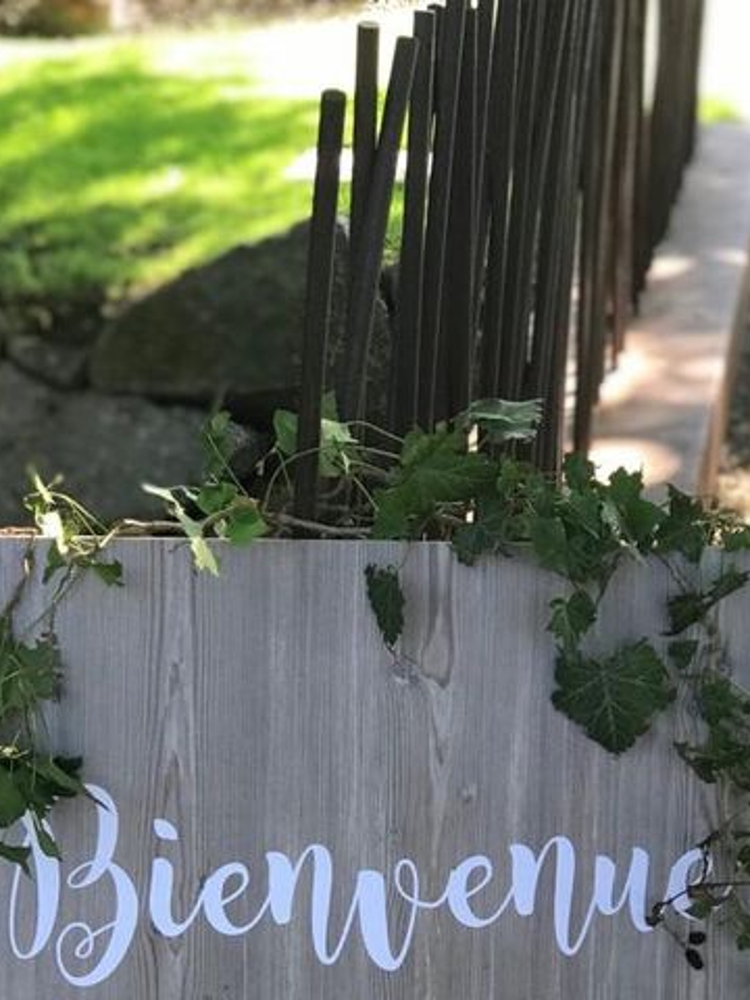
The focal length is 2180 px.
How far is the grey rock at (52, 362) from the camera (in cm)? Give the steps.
Edge pixels: (5, 352), (86, 371)
Real size ≈ 21.4 cm
Size in the image = √((86 - 5)² + (371 - 352)²) = 83 px
Distance from the camera = focal length · real size / size in the image = 2180 · 21.4 / 83 = 562.1 cm
